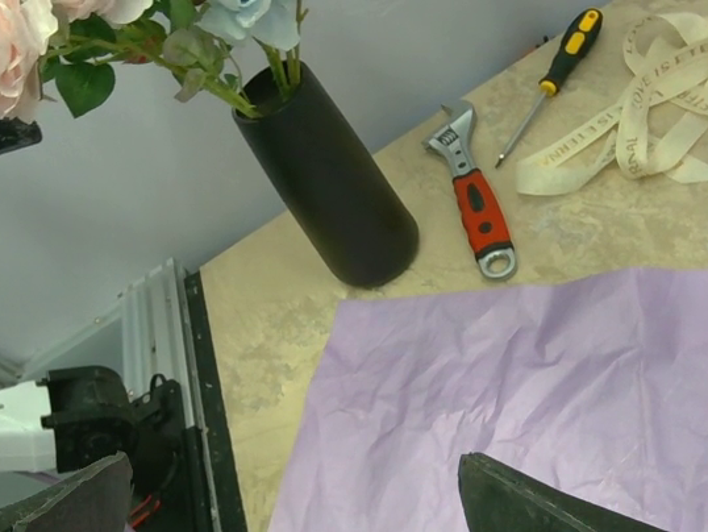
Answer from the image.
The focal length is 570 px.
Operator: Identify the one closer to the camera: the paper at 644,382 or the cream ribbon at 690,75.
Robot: The paper.
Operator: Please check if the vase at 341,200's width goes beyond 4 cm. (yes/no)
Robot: Yes.
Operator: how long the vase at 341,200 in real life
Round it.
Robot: About 22 cm.
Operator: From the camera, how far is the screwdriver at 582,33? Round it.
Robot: About 57 cm.
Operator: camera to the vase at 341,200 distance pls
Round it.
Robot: About 48 cm.
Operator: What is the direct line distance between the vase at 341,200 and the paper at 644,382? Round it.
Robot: About 27 cm.
